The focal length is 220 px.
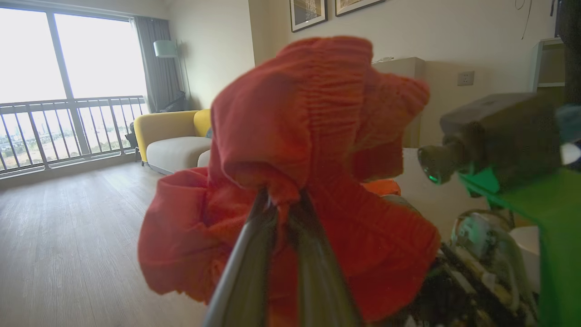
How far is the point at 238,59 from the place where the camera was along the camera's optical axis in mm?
2382

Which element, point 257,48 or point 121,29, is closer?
point 257,48

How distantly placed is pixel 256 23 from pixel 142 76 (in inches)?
74.92

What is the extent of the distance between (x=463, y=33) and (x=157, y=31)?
356.8 centimetres

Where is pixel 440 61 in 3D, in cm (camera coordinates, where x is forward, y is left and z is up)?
(141.1, -98.0, 62.2)

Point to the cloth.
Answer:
[308, 136]

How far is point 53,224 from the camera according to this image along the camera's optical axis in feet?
4.564

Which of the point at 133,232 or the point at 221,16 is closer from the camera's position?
the point at 133,232

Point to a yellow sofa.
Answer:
(168,136)

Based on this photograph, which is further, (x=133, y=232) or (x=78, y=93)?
(x=78, y=93)

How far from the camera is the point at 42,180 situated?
7.868 ft

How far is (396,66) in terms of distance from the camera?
133.5 centimetres

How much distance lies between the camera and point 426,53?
145.4 centimetres

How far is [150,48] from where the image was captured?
303.9 centimetres

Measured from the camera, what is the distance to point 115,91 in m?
2.884

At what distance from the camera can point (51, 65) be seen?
238.9 cm

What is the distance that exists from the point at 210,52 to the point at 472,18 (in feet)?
8.287

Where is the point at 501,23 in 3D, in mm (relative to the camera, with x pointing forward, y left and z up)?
(1167, -1190, 750)

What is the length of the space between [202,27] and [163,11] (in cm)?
92.2
